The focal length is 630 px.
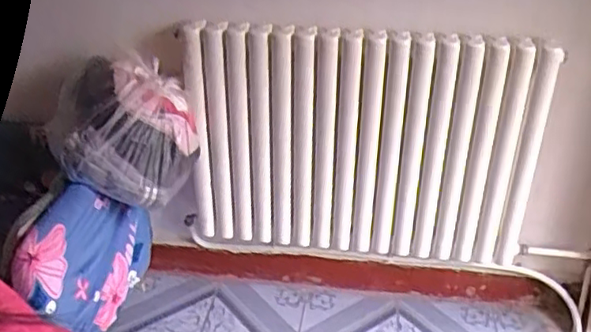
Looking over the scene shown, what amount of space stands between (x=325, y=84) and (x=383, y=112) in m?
0.188

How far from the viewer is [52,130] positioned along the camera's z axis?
1699mm

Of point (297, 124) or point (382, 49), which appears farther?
point (297, 124)

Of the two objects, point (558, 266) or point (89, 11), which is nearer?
point (89, 11)

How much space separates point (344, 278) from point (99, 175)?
35.30 inches

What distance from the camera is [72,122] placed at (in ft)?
5.480

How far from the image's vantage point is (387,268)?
6.837ft

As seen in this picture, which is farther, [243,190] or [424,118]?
[243,190]

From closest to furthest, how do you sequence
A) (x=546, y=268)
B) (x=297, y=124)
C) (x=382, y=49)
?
(x=382, y=49) < (x=297, y=124) < (x=546, y=268)

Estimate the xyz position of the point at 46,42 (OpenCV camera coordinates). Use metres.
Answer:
(-0.705, -0.349, 1.770)

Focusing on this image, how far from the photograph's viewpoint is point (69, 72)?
1.738m

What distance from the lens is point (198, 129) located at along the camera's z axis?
5.974 ft

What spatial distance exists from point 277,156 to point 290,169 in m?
0.060

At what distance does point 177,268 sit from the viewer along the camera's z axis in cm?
226.9

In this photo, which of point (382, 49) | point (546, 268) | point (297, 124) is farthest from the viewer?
point (546, 268)

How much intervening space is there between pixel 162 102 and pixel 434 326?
3.661 feet

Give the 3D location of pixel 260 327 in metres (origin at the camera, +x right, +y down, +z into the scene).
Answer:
(-0.114, 0.524, 2.032)

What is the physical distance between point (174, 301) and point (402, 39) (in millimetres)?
1187

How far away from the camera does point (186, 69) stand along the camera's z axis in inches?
69.22

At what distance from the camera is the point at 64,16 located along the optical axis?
1.760 meters

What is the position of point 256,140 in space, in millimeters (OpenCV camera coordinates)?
(-115, -75, 1840)

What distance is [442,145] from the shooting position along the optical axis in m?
1.774

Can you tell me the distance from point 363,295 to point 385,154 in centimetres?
54.4
